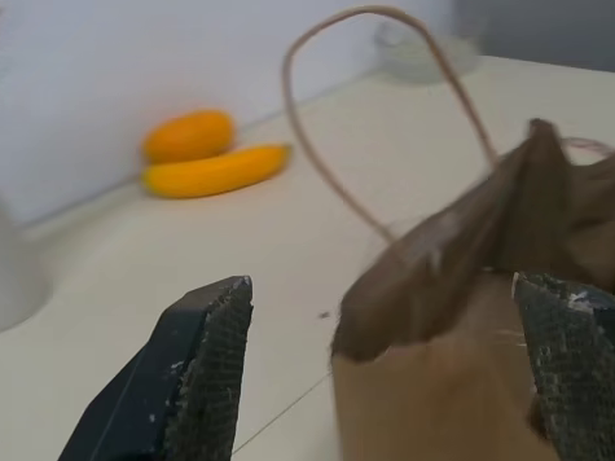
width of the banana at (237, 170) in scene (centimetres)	4
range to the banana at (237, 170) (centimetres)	57
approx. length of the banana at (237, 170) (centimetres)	17
